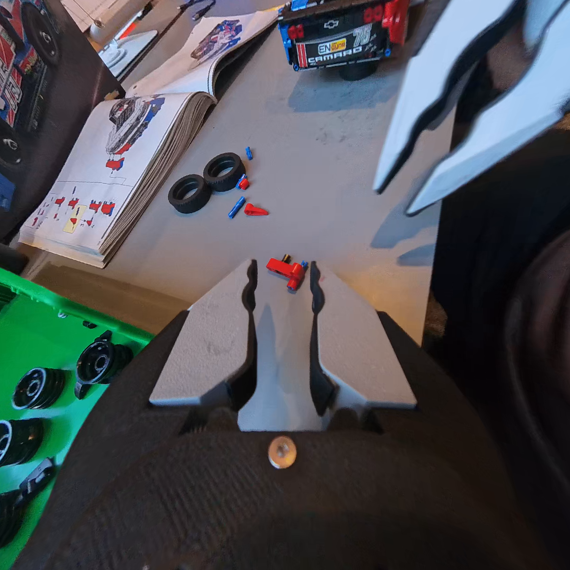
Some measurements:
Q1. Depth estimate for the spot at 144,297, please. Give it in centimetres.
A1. 21.8 cm

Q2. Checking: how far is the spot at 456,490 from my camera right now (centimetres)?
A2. 4.6 cm

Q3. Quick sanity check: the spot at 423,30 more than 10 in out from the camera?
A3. no

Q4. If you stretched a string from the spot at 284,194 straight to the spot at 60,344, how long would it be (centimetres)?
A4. 24.8 cm

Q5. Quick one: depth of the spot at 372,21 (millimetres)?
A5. 206 mm

